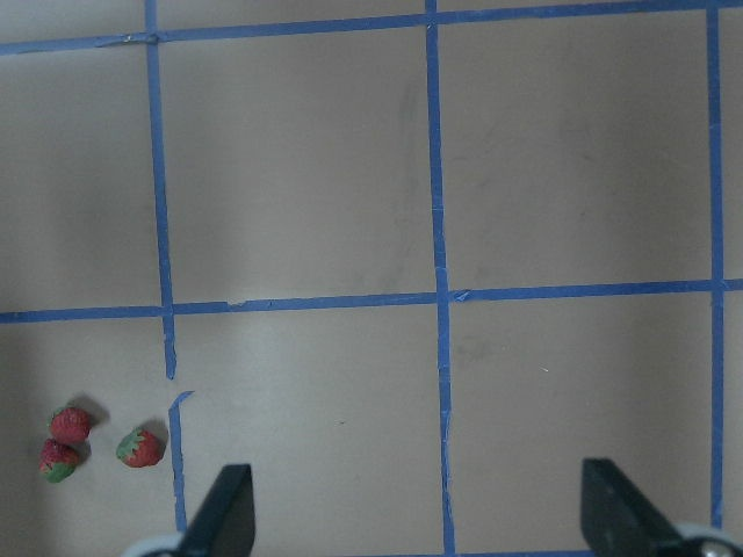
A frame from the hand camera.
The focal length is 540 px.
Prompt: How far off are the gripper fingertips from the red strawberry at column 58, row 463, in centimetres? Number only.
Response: 42.9

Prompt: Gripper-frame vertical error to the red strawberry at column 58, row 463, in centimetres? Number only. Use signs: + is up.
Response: -13.2

